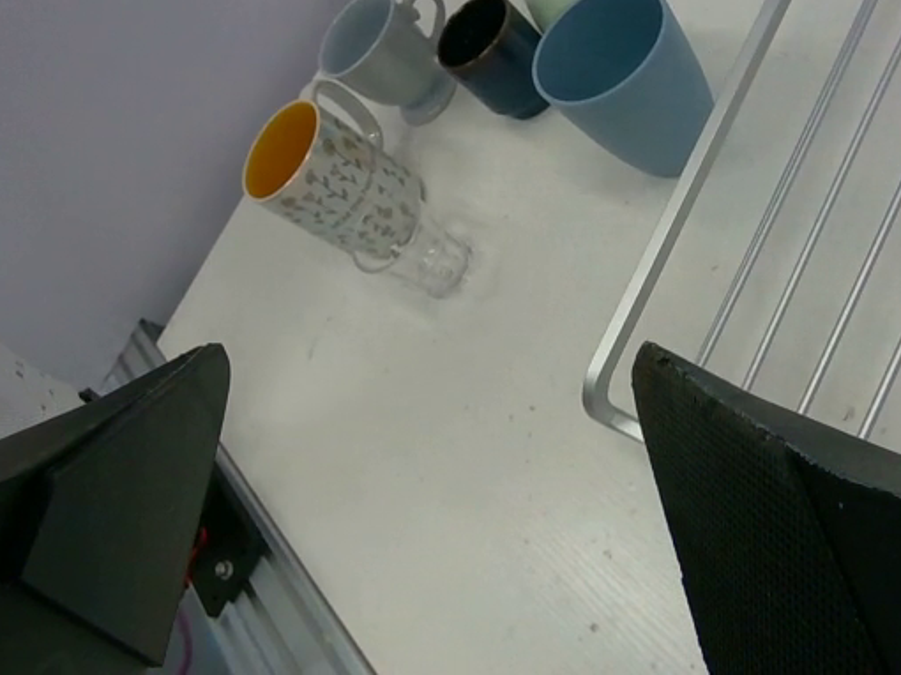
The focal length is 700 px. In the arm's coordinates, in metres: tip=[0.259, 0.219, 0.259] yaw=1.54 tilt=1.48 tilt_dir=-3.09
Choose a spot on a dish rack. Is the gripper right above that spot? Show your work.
Dish rack: at (884, 237)
Going straight down, the gripper lands at: (791, 533)
Gap right in the picture ≈ 0.077 m
Gap up in the picture ≈ 0.124 m
Picture right, in the arm's axes = (cos(yaw), sin(yaw)) = (cos(1.54), sin(1.54)) = (0.031, 1.000)
Picture up, in the arm's axes = (-sin(yaw), cos(yaw)) = (-1.000, 0.031)
Move = gap right × picture right + gap up × picture up = 0.077 × (0.031, 1.000) + 0.124 × (-1.000, 0.031) = (-0.122, 0.081) m
Goal = tip + move = (0.259, 0.219) + (-0.122, 0.081) = (0.137, 0.300) m
Length of the move = √((-0.122)² + 0.081²) = 0.146 m
Lined up (within 0.02 m)? 0.146 ≥ 0.02, so no
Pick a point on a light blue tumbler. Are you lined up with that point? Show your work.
Light blue tumbler: at (608, 48)
Going straight down, the gripper lands at: (791, 533)
Gap right in the picture ≈ -0.011 m
Gap up in the picture ≈ 0.259 m
Picture right, in the arm's axes = (cos(yaw), sin(yaw)) = (cos(1.54), sin(1.54)) = (0.031, 1.000)
Picture up, in the arm's axes = (-sin(yaw), cos(yaw)) = (-1.000, 0.031)
Move = gap right × picture right + gap up × picture up = -0.011 × (0.031, 1.000) + 0.259 × (-1.000, 0.031) = (-0.259, -0.003) m
Goal = tip + move = (0.259, 0.219) + (-0.259, -0.003) = (0.000, 0.216) m
Length of the move = √((-0.259)² + (-0.003)²) = 0.259 m
Lined up (within 0.02 m)? 0.259 ≥ 0.02, so no
